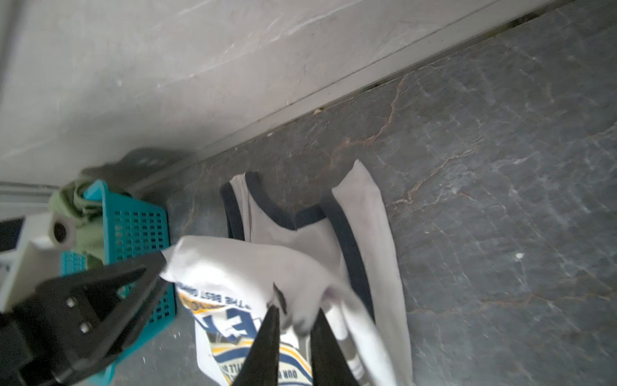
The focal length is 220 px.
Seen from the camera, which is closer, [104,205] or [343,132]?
[343,132]

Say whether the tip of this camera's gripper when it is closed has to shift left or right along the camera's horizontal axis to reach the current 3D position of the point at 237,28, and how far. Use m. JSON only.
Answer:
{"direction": "left", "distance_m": 0.046}

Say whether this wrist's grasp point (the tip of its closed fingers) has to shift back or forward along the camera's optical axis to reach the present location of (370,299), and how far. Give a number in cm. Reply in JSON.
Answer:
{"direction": "forward", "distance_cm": 11.0}

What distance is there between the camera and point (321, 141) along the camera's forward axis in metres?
0.248

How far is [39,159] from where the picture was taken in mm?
349

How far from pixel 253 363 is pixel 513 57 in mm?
254

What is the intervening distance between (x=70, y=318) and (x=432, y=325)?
28.2 centimetres

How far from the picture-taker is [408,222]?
0.647 ft

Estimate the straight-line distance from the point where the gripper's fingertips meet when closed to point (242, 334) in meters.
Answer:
0.063

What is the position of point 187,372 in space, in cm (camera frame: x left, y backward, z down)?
(17.5, -34.9, 27.2)

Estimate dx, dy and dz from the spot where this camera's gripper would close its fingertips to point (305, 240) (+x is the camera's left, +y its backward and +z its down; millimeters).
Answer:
(-11, -157, 1)

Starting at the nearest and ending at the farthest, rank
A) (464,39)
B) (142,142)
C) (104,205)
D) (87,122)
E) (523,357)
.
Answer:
(523,357) < (464,39) < (87,122) < (104,205) < (142,142)

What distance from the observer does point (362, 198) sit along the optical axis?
0.220 meters

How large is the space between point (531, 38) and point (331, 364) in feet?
0.814

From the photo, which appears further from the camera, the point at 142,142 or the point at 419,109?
the point at 142,142

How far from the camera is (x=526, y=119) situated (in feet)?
0.527

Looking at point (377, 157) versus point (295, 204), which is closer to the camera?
point (377, 157)

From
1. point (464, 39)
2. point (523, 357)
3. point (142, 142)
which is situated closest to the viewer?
point (523, 357)

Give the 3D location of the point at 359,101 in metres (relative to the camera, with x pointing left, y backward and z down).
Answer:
(-0.067, -0.228, -0.091)

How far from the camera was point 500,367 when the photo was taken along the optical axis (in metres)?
0.160

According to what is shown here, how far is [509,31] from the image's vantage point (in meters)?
0.169

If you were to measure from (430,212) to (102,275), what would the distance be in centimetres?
28.6

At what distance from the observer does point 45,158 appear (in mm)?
352

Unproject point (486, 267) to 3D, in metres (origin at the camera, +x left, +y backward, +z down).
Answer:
(-0.148, -0.167, 0.054)

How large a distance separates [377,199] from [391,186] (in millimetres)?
17

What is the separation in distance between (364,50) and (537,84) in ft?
0.451

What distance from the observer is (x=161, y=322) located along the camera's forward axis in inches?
13.57
